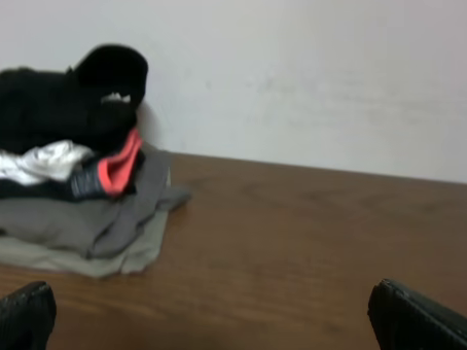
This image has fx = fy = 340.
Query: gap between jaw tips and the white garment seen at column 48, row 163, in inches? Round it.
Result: 14 inches
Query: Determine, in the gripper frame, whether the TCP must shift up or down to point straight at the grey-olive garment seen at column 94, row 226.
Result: Down
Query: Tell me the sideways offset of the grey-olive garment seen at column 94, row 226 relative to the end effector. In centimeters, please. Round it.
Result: Left: 13 centimeters
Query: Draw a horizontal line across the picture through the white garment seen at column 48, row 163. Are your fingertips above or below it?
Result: Below
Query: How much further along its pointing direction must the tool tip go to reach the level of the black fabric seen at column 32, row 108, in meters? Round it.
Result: 0.33 meters
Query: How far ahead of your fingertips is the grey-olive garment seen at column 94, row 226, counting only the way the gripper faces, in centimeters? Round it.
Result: 22 centimeters
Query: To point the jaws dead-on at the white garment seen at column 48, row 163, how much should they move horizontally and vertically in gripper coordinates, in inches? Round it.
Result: Left: 8 inches, down: 3 inches
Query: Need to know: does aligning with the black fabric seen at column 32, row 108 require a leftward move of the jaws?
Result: Yes
